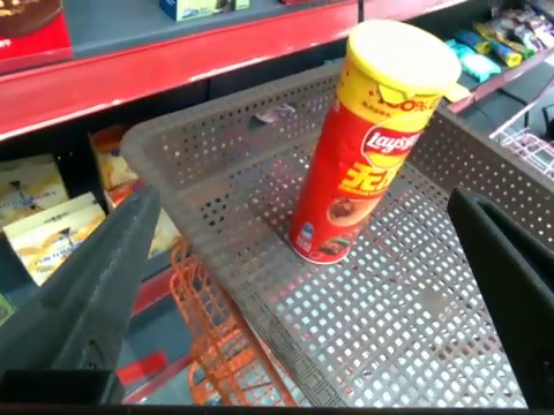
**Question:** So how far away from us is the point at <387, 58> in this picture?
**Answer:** Roughly 22.2 cm.

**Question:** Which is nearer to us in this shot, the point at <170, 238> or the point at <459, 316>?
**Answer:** The point at <459, 316>, it seems.

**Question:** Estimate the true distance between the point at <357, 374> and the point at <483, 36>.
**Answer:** approx 131.8 cm

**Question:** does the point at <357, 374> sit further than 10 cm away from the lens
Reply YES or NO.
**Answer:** YES

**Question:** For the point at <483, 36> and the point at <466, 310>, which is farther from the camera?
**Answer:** the point at <483, 36>

